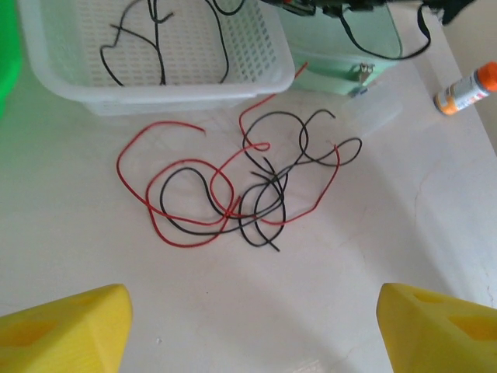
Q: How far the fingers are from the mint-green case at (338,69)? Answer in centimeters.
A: About 43.2 cm from the mint-green case at (338,69).
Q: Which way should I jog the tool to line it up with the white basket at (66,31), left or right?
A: Confirmed: left.
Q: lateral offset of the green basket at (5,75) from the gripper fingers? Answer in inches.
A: It comes to 8.0 in to the left.
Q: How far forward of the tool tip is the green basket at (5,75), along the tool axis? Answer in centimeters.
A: I'd say 19.2 cm.
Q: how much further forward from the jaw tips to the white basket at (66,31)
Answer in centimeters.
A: Roughly 32.2 cm.
